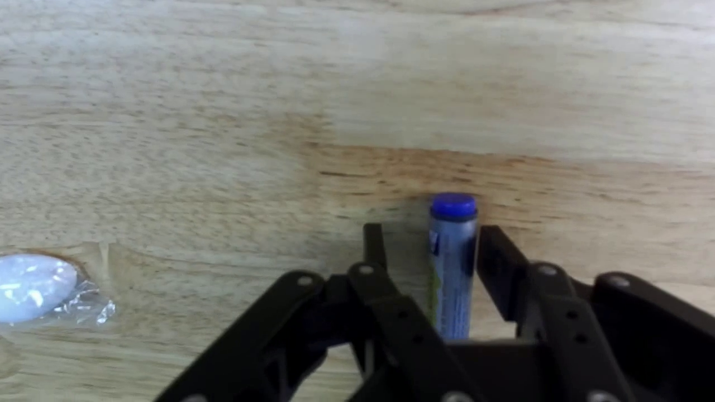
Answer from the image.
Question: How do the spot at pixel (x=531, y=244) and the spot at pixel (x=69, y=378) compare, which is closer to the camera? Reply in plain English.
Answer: Checking the spot at pixel (x=531, y=244) against the spot at pixel (x=69, y=378), the one with less depth is the spot at pixel (x=531, y=244).

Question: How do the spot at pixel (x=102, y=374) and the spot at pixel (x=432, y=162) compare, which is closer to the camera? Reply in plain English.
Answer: Checking the spot at pixel (x=102, y=374) against the spot at pixel (x=432, y=162), the one with less depth is the spot at pixel (x=432, y=162).

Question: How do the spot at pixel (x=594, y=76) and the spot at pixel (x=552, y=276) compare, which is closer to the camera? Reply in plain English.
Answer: Checking the spot at pixel (x=594, y=76) against the spot at pixel (x=552, y=276), the one with less depth is the spot at pixel (x=552, y=276).

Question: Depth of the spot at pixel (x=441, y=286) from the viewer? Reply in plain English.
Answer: From where the picture was taken, the spot at pixel (x=441, y=286) is about 168 mm away.

